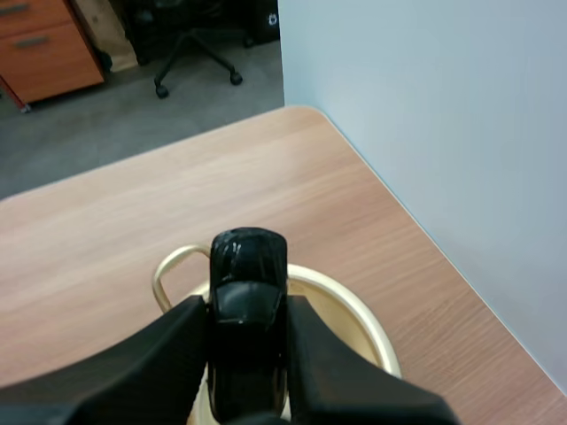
camera to the car at (x=249, y=266) distance pls
[1] 114 millimeters
[2] 55 millimeters
Answer: 1
camera to the spot at pixel (x=174, y=338) distance pls
[1] 153 millimeters
[2] 87 millimeters
Answer: 2
camera to the spot at pixel (x=140, y=240) distance pls
[1] 102 millimeters
[2] 193 millimeters
[3] 363 millimeters
[4] 54 millimeters
Answer: 3
camera to the spot at pixel (x=493, y=98) distance pls
[1] 107 millimeters
[2] 213 millimeters
Answer: 2
camera to the spot at pixel (x=244, y=270) distance pls
[1] 180 millimeters
[2] 72 millimeters
[3] 114 millimeters
[4] 45 millimeters
Answer: 3
camera to the spot at pixel (x=100, y=198) distance pls
[1] 125 millimeters
[2] 185 millimeters
[3] 272 millimeters
[4] 401 millimeters
Answer: 4
The car at (x=249, y=266) and the spot at pixel (x=479, y=388): distance?
[1] 246 millimeters
[2] 97 millimeters
[3] 154 millimeters
[4] 391 millimeters
Answer: 1
